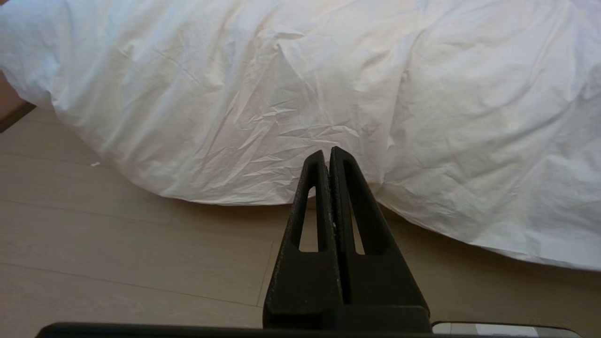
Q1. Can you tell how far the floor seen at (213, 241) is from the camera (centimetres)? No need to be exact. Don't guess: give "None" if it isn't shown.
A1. 88

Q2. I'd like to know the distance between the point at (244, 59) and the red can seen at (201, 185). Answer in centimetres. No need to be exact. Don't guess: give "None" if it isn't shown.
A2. None

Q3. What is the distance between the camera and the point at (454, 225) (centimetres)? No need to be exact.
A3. 61

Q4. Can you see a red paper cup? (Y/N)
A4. N

